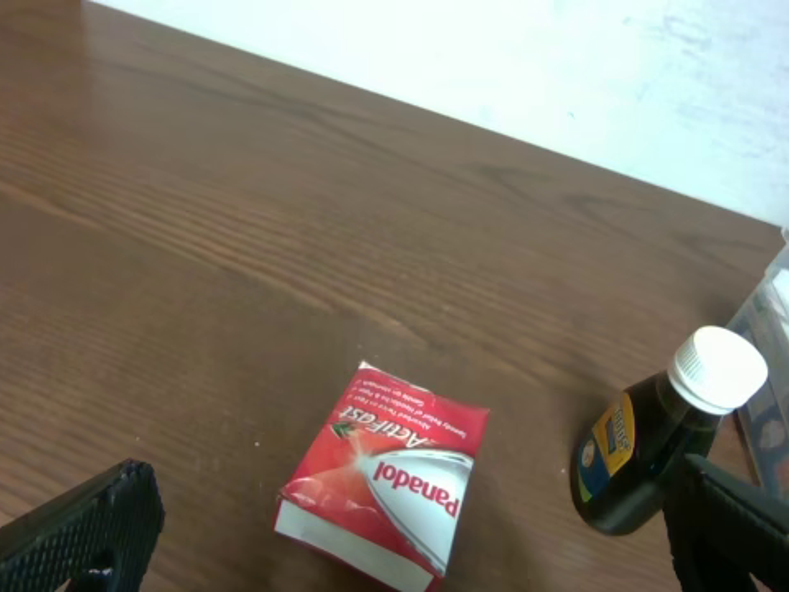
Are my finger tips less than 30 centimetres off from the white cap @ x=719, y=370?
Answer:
Yes.
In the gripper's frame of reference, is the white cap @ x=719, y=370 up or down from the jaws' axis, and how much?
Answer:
Down 4.2 centimetres.
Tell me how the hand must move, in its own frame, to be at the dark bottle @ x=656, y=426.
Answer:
Right 10.8 centimetres, then down 7.5 centimetres, then forward 10.6 centimetres.
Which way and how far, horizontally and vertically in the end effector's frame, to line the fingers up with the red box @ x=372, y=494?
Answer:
Left 1.1 centimetres, then down 9.6 centimetres.
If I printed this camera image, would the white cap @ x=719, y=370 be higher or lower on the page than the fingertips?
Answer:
Higher.
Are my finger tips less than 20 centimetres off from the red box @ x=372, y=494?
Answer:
Yes.
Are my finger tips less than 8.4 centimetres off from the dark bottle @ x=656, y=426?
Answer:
No.
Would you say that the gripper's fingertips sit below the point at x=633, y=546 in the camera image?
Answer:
No.
